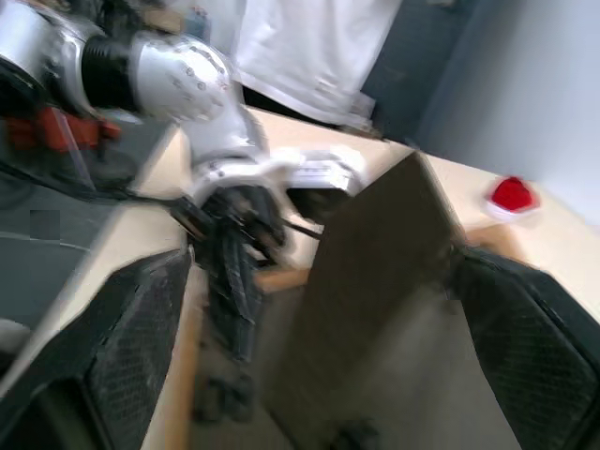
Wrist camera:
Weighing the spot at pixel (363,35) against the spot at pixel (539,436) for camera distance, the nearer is the spot at pixel (539,436).
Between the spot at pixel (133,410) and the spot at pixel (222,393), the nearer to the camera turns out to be the spot at pixel (133,410).
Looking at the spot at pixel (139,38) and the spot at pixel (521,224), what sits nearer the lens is the spot at pixel (139,38).
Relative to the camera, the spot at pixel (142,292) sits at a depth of 7.1 centimetres.
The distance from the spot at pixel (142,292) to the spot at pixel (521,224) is 67.5 centimetres.
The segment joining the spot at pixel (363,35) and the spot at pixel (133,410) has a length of 93.4 centimetres.
